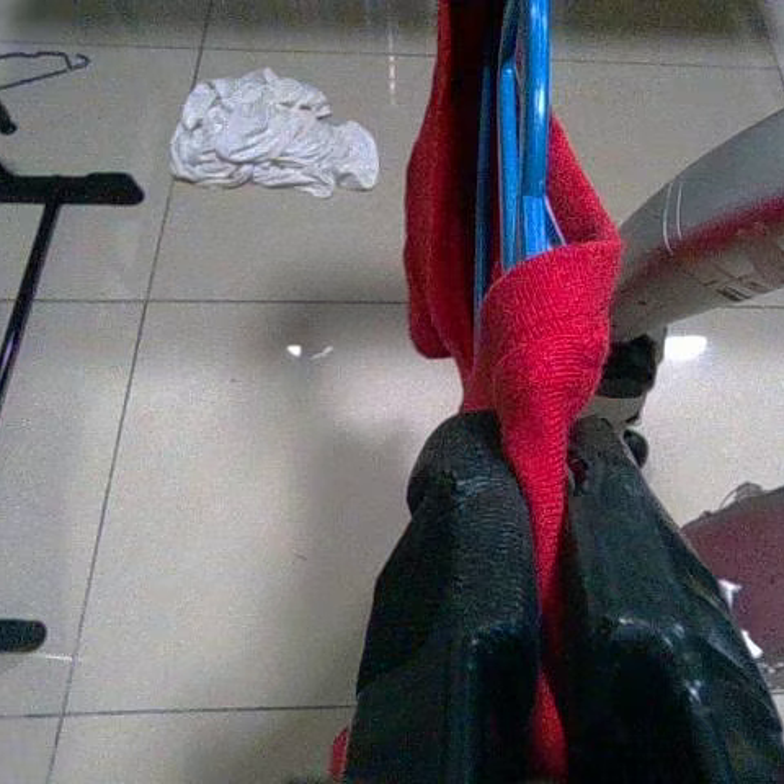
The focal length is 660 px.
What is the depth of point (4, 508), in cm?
86.9
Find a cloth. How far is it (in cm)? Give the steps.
Pixel: (258, 129)
Endpoints: (180, 121), (372, 140)
Span in pixels = sqrt((372 - 180)^2 + (140 - 121)^2) = 193 px
True span ≈ 33.1 cm
Depth = focal length * true span / span in pixels = 660 * 33.1 / 193 = 113.2 cm
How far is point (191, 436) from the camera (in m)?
0.93
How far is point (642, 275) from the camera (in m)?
0.47
